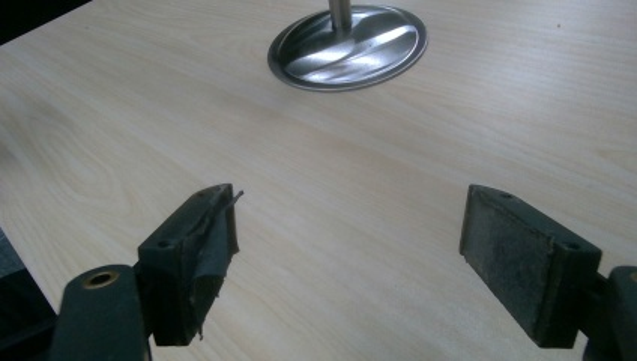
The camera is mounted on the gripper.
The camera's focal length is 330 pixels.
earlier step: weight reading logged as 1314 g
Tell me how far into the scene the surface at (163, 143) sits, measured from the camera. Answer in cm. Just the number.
26.2
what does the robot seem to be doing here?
not clear, maybe approaching a metal stand
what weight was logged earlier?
1314 g
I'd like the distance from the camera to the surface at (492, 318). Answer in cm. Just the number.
14.6
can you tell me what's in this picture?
an open, empty black gripper over a light wood-look table, with the shiny round metal base of a stand near the top.
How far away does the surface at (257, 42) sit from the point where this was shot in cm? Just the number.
33.3
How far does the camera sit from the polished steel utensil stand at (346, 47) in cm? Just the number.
28.9
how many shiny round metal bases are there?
just one
